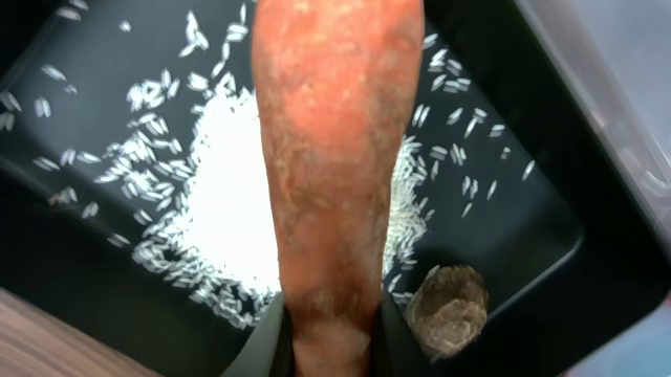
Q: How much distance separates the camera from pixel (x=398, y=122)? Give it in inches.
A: 2.9
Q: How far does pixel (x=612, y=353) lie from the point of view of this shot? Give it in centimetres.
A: 21.6
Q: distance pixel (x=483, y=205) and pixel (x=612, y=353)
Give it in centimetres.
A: 15.0
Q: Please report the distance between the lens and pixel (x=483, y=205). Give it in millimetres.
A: 169
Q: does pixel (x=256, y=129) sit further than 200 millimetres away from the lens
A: Nope.
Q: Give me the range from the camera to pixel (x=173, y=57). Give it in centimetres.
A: 13.1
